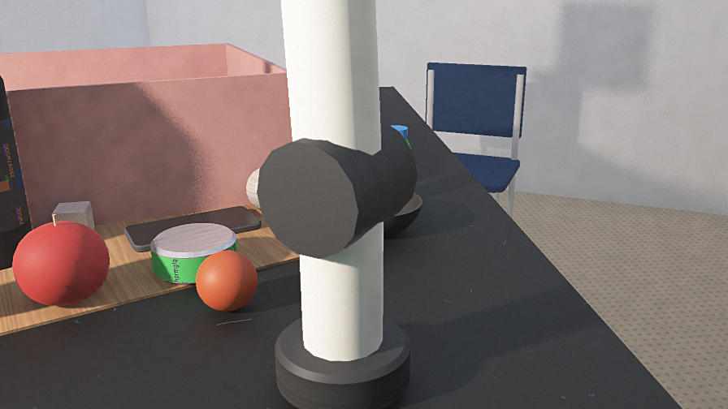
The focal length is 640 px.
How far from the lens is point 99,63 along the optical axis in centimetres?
108.2

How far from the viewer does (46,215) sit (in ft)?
2.47

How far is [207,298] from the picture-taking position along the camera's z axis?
0.56 meters

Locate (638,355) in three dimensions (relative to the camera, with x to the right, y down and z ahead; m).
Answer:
(0.921, 0.509, 2.165)

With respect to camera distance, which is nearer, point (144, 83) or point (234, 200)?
point (144, 83)

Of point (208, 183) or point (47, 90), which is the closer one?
point (47, 90)

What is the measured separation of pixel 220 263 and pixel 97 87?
0.31 meters

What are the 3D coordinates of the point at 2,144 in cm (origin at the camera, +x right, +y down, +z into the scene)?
(-35.7, -6.0, 63.7)

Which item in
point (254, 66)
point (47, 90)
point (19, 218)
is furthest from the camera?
point (254, 66)

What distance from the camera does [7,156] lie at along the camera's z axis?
0.65 metres

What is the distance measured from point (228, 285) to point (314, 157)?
8.42 inches

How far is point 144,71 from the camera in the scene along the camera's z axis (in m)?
1.11

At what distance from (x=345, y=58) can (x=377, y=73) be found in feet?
0.10

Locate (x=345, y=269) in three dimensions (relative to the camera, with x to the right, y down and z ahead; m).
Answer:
(-0.012, 0.042, 0.423)

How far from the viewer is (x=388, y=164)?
0.42 m

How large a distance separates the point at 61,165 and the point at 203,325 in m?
0.31

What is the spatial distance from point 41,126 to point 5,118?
3.18 inches

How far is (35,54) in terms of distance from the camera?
1041 mm

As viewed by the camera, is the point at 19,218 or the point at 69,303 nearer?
the point at 69,303

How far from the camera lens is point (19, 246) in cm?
56.4

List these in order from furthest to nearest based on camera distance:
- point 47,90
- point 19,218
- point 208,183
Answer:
point 208,183 → point 47,90 → point 19,218

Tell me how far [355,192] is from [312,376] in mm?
137

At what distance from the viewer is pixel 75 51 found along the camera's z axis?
3.486 feet
